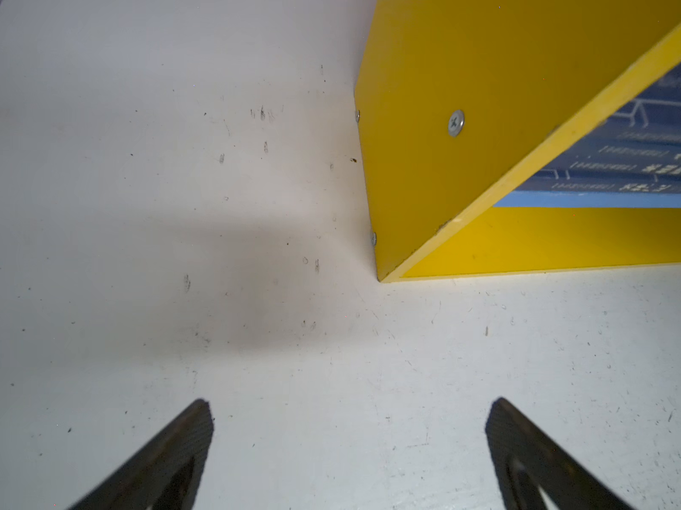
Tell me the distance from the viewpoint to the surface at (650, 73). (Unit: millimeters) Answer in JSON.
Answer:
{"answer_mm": 65}
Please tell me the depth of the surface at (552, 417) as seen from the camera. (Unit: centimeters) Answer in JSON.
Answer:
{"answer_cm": 23.7}
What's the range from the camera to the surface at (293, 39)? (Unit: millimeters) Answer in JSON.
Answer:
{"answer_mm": 319}
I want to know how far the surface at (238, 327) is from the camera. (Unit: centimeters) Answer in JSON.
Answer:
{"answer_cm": 21.8}
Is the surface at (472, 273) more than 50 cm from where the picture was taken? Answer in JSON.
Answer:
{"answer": false}
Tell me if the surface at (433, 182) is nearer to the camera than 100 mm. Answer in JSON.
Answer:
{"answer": false}
